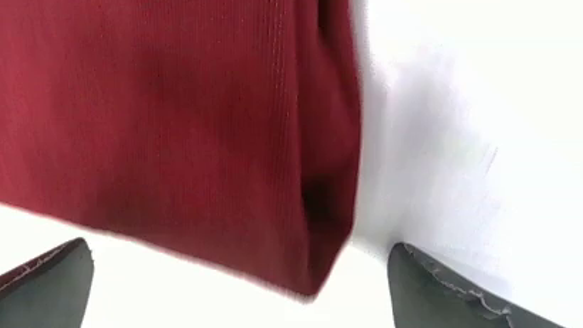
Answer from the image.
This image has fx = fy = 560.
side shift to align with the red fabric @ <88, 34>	left: 36 mm
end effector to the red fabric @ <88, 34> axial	32 mm
